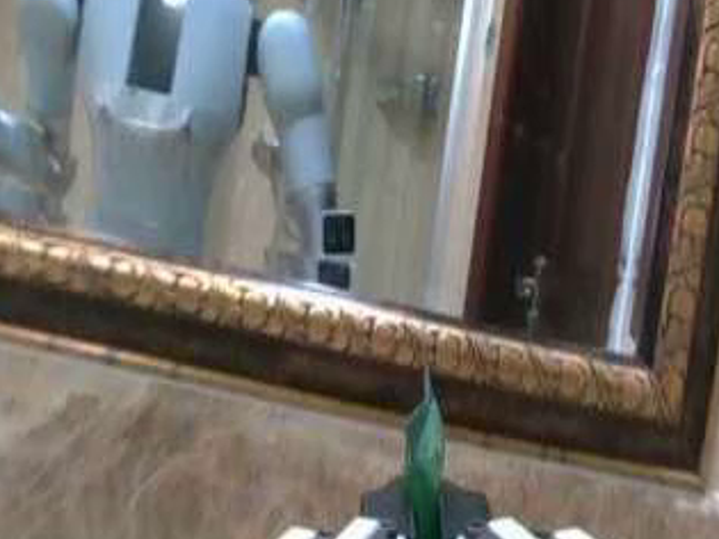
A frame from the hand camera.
The spot at pixel column 181, row 478 is at a depth of 18.2 inches.
The Euclidean distance from the spot at pixel column 286, row 384 to the spot at pixel column 94, row 124 measures 34.9 inches.
From the camera's viewpoint, the farther of the spot at pixel column 535, row 172 and the spot at pixel column 679, row 352 is the spot at pixel column 535, row 172.
In this image, the depth of the spot at pixel column 286, row 384 is roughly 18.3 inches.
The camera sees the spot at pixel column 485, row 343 at a depth of 17.8 inches.
